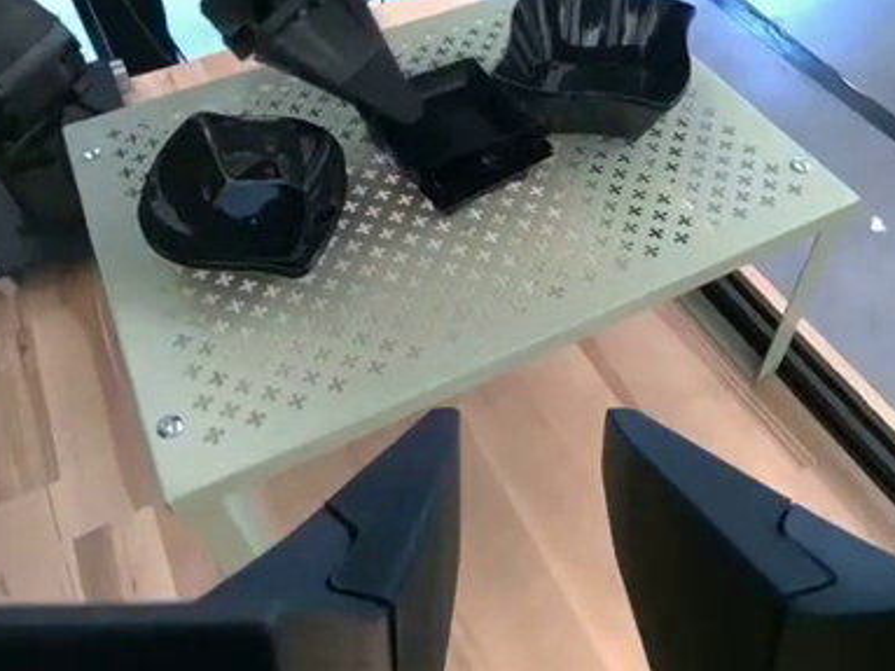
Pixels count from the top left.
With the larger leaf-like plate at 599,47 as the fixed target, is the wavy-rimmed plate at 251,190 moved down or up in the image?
up
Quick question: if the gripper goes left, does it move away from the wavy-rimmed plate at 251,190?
nope
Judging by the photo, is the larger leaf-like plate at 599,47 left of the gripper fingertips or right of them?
right
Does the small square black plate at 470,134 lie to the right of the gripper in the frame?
nope
